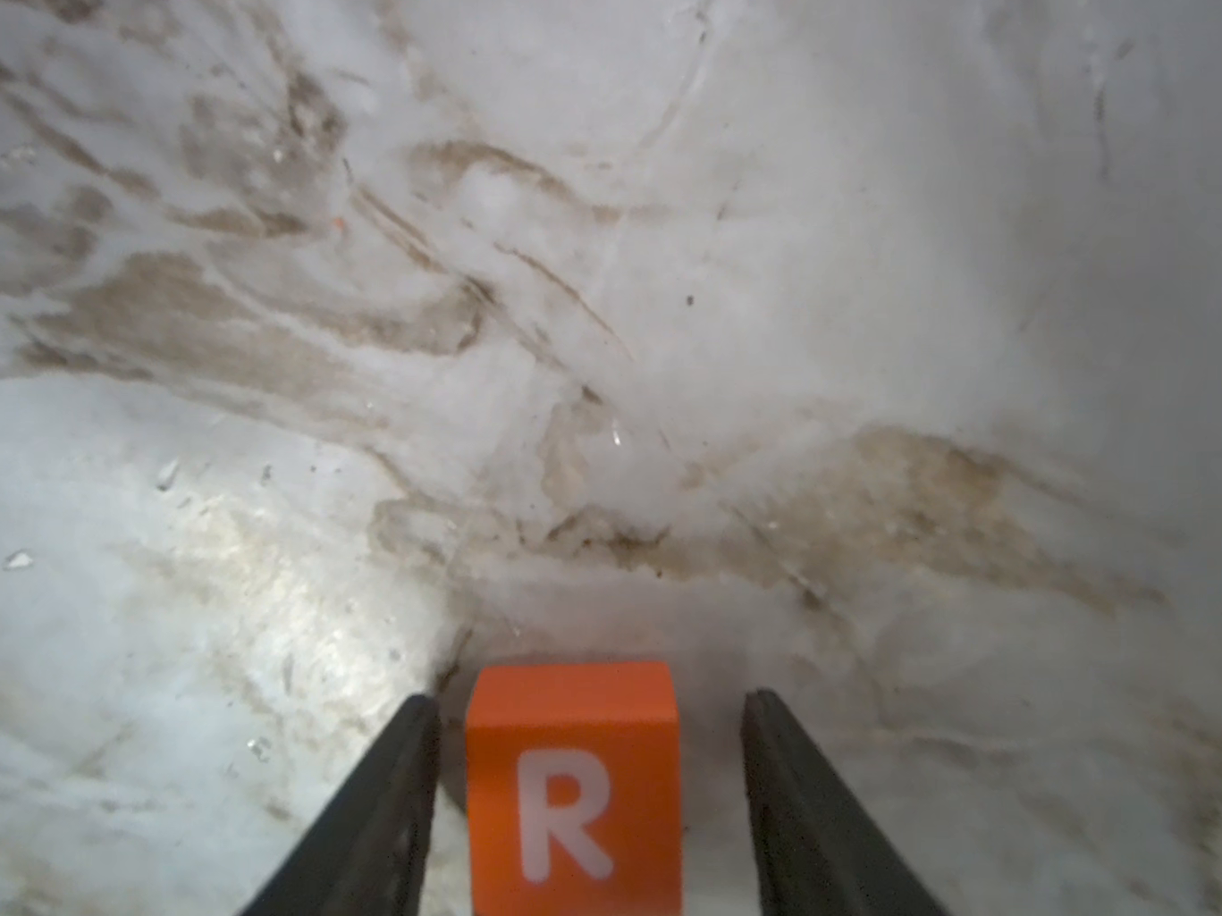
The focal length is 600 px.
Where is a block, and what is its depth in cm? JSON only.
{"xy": [567, 731], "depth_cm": 8.2}
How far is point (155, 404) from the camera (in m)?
0.097
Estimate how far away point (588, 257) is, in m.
0.095
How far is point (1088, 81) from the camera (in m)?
0.092
